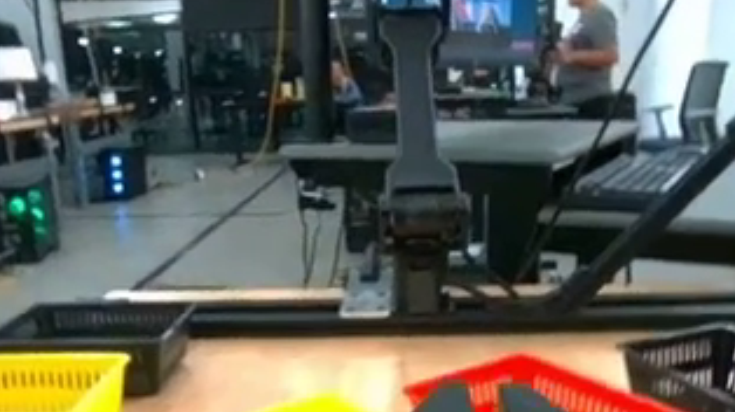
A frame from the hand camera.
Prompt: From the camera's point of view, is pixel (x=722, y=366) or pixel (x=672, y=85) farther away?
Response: Pixel (x=672, y=85) sits farther back.

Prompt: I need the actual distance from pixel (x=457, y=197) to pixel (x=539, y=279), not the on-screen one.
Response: ~0.36 m

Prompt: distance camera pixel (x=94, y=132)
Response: About 5.01 m from the camera.

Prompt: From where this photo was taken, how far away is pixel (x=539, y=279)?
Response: The camera is 1.05 m from pixel (x=539, y=279).

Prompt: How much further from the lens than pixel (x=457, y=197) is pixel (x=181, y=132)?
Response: It's 4.17 m farther away.

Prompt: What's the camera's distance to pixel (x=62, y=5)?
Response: Approximately 4.89 m.

